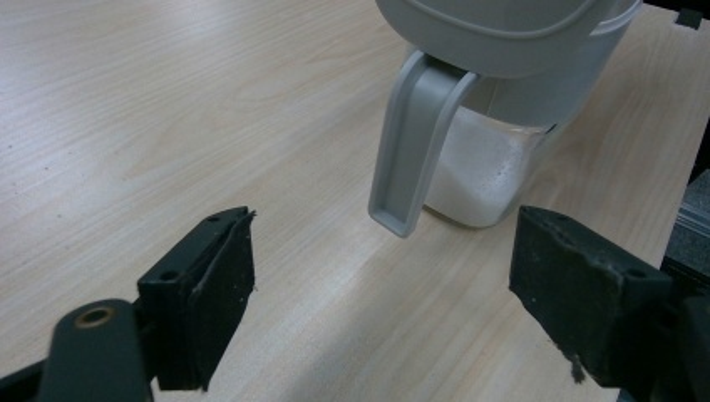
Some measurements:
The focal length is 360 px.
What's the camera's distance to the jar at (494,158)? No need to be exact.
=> 6in
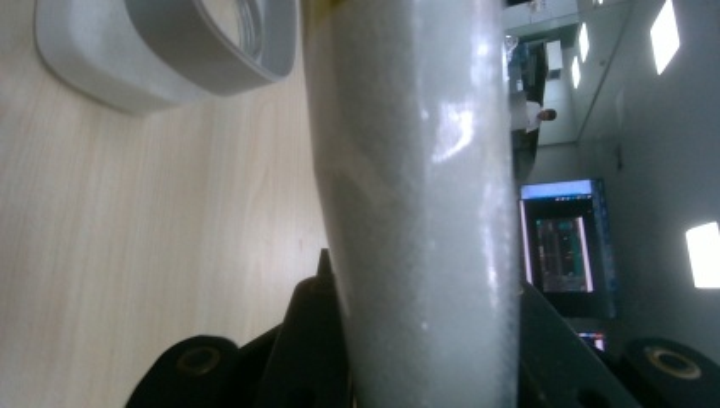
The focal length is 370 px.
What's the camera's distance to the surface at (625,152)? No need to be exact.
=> 96in
